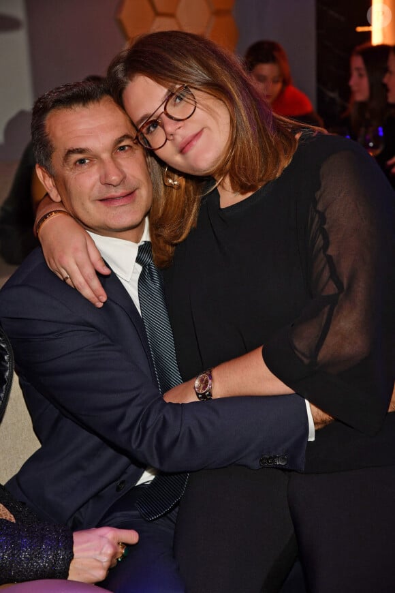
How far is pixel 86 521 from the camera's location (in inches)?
69.4

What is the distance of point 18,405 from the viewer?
1.92m

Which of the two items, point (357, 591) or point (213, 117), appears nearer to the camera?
point (357, 591)

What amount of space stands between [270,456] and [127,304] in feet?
1.77

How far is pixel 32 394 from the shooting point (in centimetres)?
188

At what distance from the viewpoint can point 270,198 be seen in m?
1.63

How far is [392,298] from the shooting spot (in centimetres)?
149

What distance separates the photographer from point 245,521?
5.21ft

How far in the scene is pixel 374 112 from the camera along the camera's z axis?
411cm

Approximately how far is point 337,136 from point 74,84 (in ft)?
2.47

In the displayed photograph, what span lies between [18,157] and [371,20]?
3359 mm

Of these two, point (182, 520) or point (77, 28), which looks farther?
point (77, 28)

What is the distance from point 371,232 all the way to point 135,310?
66 centimetres

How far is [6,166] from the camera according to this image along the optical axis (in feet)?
17.4

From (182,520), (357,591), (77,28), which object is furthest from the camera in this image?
(77,28)

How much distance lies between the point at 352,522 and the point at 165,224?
89cm

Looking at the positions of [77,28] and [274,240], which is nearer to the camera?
[274,240]

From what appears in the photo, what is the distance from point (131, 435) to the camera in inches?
63.0

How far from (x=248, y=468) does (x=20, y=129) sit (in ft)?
14.3

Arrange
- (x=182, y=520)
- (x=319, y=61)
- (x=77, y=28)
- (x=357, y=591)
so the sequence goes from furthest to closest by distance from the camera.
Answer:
(x=319, y=61) > (x=77, y=28) > (x=182, y=520) > (x=357, y=591)

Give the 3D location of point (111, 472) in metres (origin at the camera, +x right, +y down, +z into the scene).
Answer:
(-0.22, 0.45, 1.78)

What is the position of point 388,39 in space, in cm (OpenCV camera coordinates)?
(170, -229, 612)

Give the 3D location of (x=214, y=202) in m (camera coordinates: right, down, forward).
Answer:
(0.04, -0.24, 1.77)
